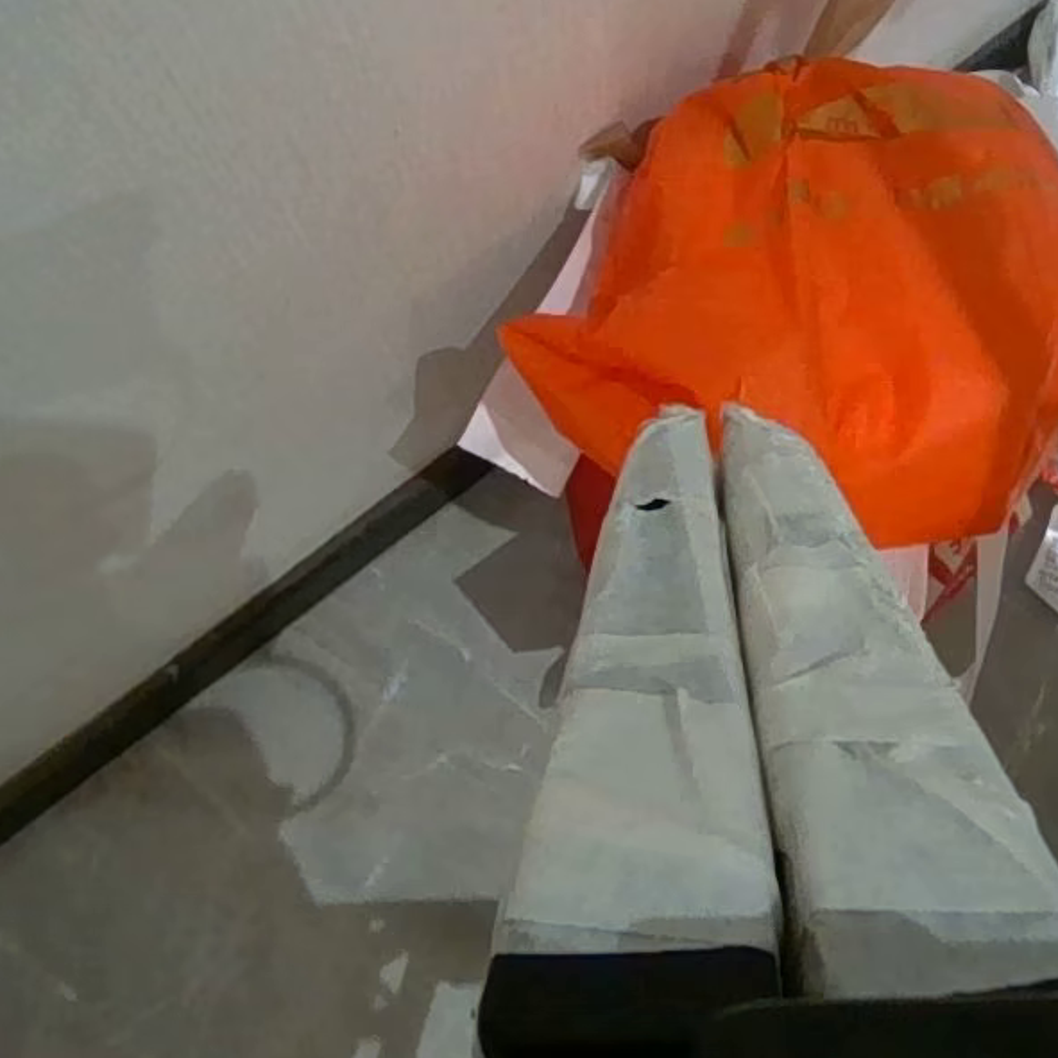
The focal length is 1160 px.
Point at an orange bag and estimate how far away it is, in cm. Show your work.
Position in the image: (867, 281)
Edge pixels: (654, 135), (1017, 493)
Apparent size = √((1017 - 654)² + (493 - 135)²) = 510 px
Real size ≈ 19.3 cm
Distance from the camera = focal length × real size / apparent size = 1160 × 19.3 / 510 = 43.9 cm
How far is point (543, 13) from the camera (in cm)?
39.3
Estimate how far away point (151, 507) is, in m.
0.490
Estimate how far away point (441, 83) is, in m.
0.386
